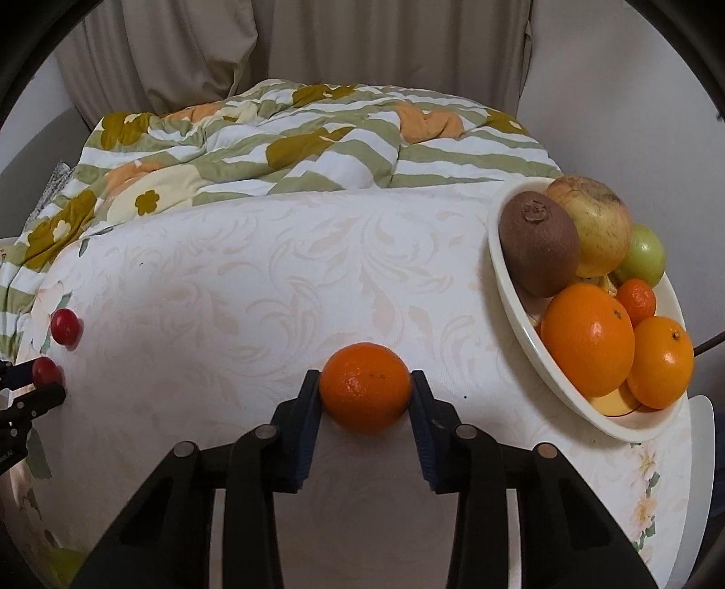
If the kiwi tows the small orange at (x=366, y=385) behind it, which way is the pair heading in the image, right or left?
Answer:
right
If someone at the camera is told to take the leftmost of the two, which do they pick, the small orange at (x=366, y=385) or the kiwi?
Answer:
the small orange
Suppose the image is a map with north at the bottom. Is the small orange at (x=366, y=385) north of the kiwi?
Answer:
yes
Sweeping a ruler's edge top-to-bottom across the picture, which object does it meet first, the kiwi or the small orange at (x=366, y=385)?
Answer:
the kiwi
